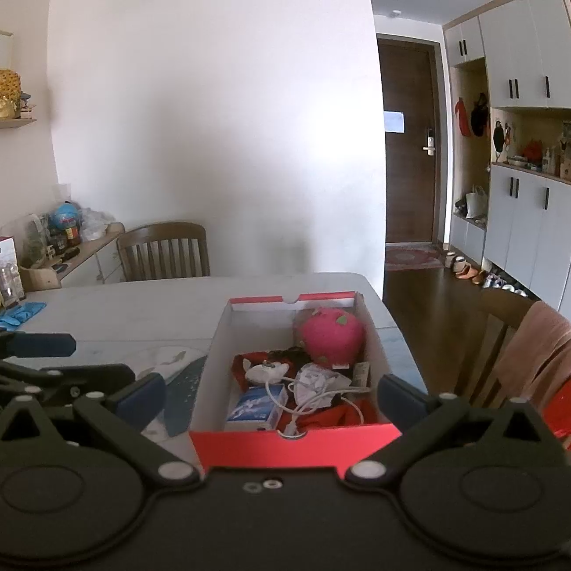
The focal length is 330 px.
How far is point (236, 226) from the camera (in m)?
1.485
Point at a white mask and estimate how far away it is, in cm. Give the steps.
Location: (264, 374)
Endpoints: (245, 372), (287, 372)
Apparent size = 287 - 245 = 42 px
True size ≈ 5.6 cm
Distance = focal length · true size / apparent size = 330 · 5.6 / 42 = 44.0 cm
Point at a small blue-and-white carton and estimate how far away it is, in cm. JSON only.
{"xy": [255, 405], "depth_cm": 36.5}
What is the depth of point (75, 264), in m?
1.073
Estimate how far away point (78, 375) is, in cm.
13.8
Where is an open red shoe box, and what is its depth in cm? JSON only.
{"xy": [294, 448], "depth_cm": 28.9}
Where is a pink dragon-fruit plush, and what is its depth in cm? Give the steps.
Location: (332, 336)
Endpoints: (302, 322), (361, 351)
Apparent size = √((361 - 302)² + (351 - 322)²) = 66 px
True size ≈ 9.6 cm
Distance = focal length · true size / apparent size = 330 · 9.6 / 66 = 48.0 cm
